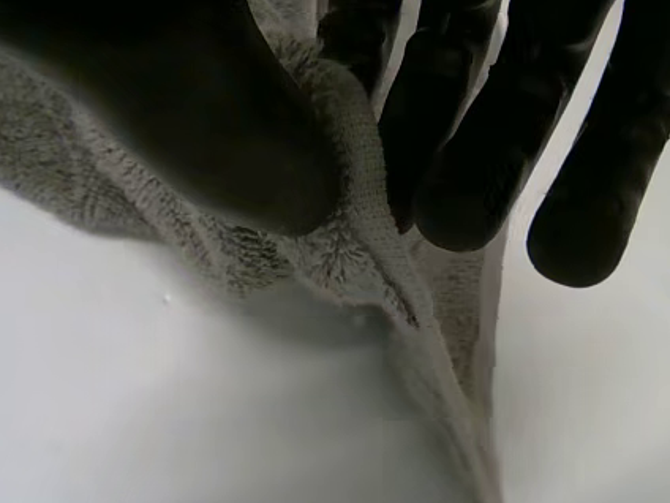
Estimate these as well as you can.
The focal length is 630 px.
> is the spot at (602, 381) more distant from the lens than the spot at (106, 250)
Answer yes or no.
yes
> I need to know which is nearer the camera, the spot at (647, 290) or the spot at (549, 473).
The spot at (549, 473), by the look of it.
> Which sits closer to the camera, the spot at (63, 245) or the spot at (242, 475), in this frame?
Closer: the spot at (242, 475)
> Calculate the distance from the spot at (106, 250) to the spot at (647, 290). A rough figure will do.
roughly 25 cm
